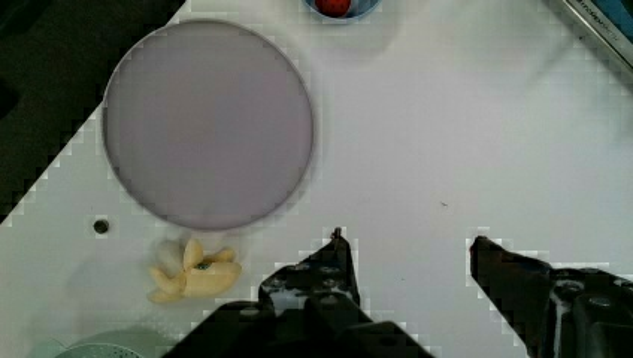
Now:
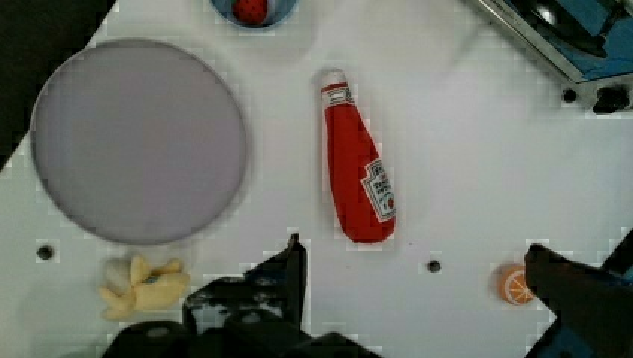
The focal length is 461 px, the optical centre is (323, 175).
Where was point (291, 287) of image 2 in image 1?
on the gripper
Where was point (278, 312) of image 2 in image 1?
on the gripper
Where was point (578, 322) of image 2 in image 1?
on the gripper
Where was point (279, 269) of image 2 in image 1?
on the gripper
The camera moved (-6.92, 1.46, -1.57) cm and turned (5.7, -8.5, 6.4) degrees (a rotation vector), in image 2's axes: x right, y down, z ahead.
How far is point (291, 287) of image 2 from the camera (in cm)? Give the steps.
Match in image 1: it moves with the camera, so can't triangulate
Depth by eye: about 12.3 cm
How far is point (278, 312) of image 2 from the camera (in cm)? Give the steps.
Match in image 1: it moves with the camera, so can't triangulate
Depth by eye: about 10.6 cm
